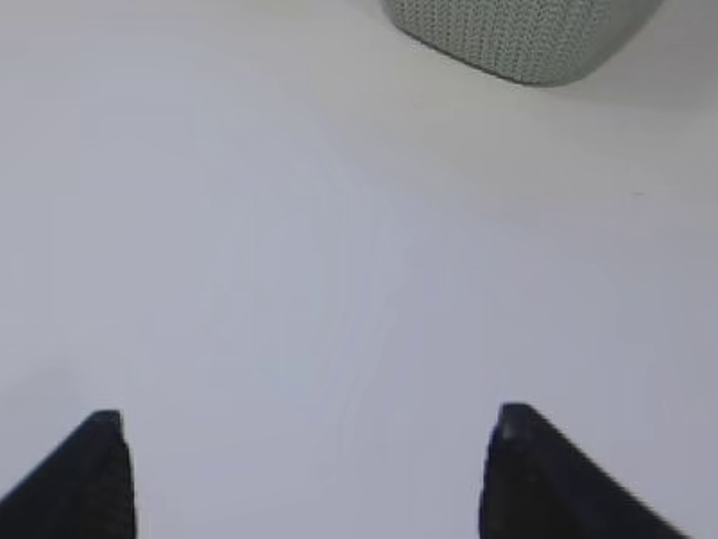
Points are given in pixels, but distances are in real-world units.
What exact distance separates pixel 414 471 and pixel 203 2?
1.040 feet

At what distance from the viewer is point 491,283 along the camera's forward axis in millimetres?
408

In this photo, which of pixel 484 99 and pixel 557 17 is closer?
pixel 557 17

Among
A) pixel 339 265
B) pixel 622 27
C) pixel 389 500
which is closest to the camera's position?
pixel 389 500

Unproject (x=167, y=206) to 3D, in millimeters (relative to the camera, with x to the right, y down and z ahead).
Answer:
(-94, -31, 425)

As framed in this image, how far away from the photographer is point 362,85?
0.49m

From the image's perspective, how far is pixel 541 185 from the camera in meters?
0.45

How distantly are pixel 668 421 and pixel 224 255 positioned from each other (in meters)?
0.20

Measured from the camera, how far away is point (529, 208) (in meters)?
0.44

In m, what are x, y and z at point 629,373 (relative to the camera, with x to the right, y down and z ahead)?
(0.115, 0.044, 0.384)

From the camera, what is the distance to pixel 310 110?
0.47 m

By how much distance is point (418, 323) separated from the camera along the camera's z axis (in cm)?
39.3

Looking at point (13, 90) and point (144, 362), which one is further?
point (13, 90)

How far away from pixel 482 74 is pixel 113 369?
0.26 m

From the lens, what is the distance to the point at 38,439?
1.144 ft

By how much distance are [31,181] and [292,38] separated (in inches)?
6.76

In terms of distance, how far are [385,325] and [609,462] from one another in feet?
0.35

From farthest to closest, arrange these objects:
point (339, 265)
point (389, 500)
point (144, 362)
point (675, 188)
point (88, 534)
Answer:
point (675, 188) → point (339, 265) → point (144, 362) → point (389, 500) → point (88, 534)

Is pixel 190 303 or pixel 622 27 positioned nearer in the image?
pixel 190 303

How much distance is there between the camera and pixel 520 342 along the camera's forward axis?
38.9cm

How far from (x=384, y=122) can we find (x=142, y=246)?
146mm

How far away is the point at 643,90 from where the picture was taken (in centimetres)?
49.5

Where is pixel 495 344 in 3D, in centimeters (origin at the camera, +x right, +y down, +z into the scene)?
(5.9, 3.3, 38.8)
